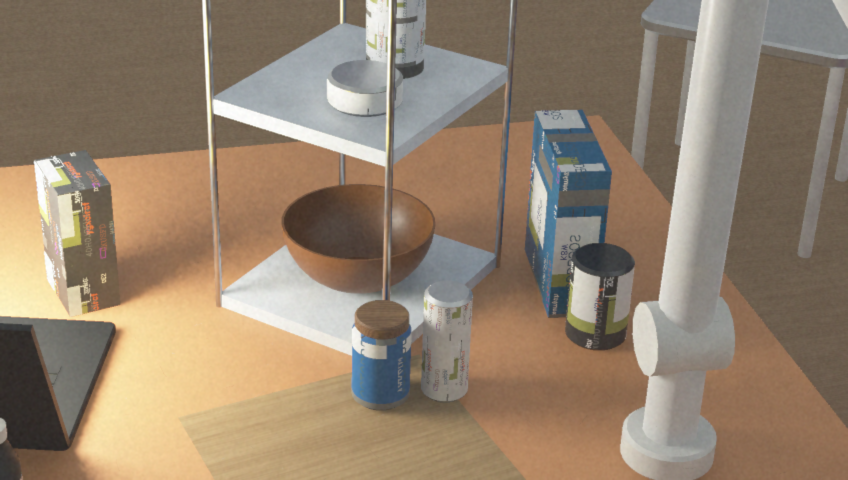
please estimate depth for the can at (599, 296)
Use a full sentence.
The distance from the camera to the can at (599, 296) is 1.80 m.
How far is the box at (563, 200) from where the picture was taken? Use a full sentence.
The camera's distance to the box at (563, 200) comes out to 1.82 m.
Tell me the distance between the camera and the jar at (381, 355). Use a full sentence.
The scene depth at the jar at (381, 355) is 1.69 m.
From the camera, how far is pixel (297, 298)? Use a full sentence.
Measured from the camera, pixel (297, 298) is 1.89 m away.
quick q: pixel (355, 351) farther from cam than pixel (621, 133)?
nope
Range to pixel (285, 276)? Use a full sentence.
From the viewpoint of this photo, pixel (285, 276) is 1.94 m away.
Camera-to-pixel (50, 214) range? Use a full sentence.
Relative to the camera, pixel (50, 214) sits at a depth of 1.85 m.
